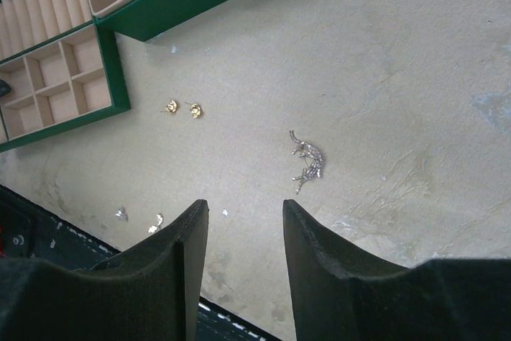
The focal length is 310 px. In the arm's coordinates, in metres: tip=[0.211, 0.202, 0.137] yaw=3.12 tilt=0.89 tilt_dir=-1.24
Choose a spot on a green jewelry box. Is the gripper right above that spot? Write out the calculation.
Green jewelry box: pixel (29, 40)
Going straight down, the gripper lands at: (304, 180)
Gap right in the image: about -0.300 m
Gap up in the image: about 0.147 m
Image right, in the arm's axes = (cos(yaw), sin(yaw)) = (cos(3.12), sin(3.12)) = (-1.000, 0.022)
Image up, in the arm's axes = (-sin(yaw), cos(yaw)) = (-0.022, -1.000)
Move = gap right * image right + gap up * image up = -0.300 * (-1.000, 0.022) + 0.147 * (-0.022, -1.000) = (0.297, -0.154) m
Goal = tip + move = (0.211, 0.202) + (0.297, -0.154) = (0.508, 0.048) m
Distance to move = sqrt(0.297^2 + (-0.154)^2) = 0.335 m
Lined up (within 0.02 m)? 0.335 >= 0.02, so no
